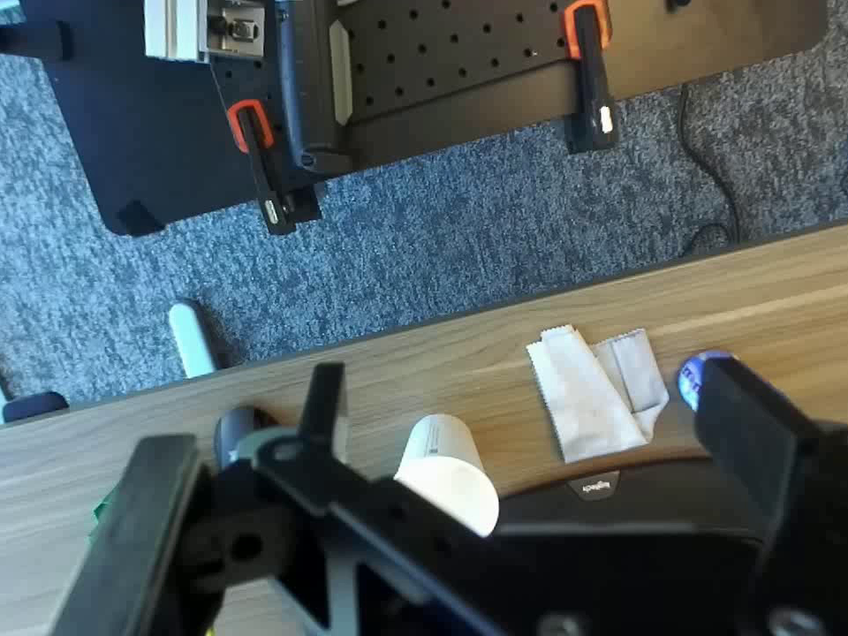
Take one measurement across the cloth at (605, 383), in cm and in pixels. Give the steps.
Real size ≈ 10.2 cm
Edge pixels: (546, 403), (657, 366)
Size in the image = √((657 − 546)² + (403 − 366)²) = 117 px
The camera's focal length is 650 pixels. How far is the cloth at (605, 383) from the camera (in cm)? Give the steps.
Distance from the camera = focal length × real size / size in the image = 650 × 10.2 / 117 = 56.7 cm
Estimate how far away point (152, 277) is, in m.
1.34
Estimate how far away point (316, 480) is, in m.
0.11
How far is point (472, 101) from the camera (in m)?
0.50
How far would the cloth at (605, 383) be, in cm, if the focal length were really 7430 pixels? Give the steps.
Distance from the camera = focal length × real size / size in the image = 7430 × 10.2 / 117 = 647.7 cm
